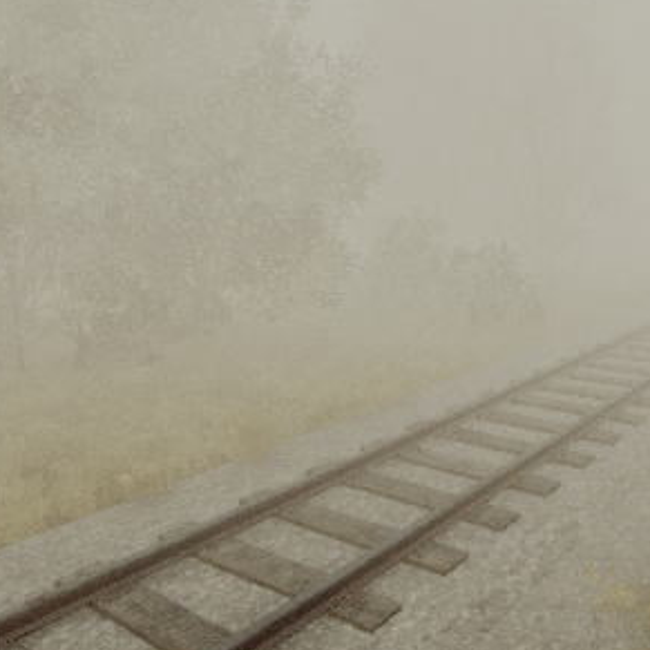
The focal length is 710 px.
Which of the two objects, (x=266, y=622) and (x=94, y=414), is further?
(x=94, y=414)

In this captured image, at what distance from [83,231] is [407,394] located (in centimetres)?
806

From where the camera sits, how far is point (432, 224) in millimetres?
22139

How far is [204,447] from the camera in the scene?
1029 centimetres

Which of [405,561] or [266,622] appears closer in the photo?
[266,622]

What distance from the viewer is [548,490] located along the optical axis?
724 centimetres

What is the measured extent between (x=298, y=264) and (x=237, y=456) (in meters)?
7.04

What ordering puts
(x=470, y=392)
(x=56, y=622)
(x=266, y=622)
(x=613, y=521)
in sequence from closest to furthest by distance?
(x=266, y=622), (x=56, y=622), (x=613, y=521), (x=470, y=392)

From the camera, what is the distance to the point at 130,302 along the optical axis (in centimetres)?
1612

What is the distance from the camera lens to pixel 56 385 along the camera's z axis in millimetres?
12795

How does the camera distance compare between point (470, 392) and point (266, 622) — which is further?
point (470, 392)

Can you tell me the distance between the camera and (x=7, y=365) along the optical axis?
15.1m

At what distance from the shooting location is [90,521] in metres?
7.50

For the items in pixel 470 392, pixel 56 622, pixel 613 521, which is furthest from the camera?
pixel 470 392

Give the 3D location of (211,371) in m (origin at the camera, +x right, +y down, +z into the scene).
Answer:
(-2.22, 0.99, 14.56)

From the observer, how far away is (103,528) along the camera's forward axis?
7.32 m

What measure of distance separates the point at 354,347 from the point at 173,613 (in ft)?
35.6

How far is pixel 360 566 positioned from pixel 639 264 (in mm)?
31221

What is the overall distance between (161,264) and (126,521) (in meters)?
9.48

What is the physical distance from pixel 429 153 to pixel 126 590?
104ft

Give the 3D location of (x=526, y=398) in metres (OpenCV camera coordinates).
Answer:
(3.11, 1.16, 10.67)

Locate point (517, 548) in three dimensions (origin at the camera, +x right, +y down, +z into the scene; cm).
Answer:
(175, 204, 620)

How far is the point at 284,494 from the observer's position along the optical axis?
279 inches
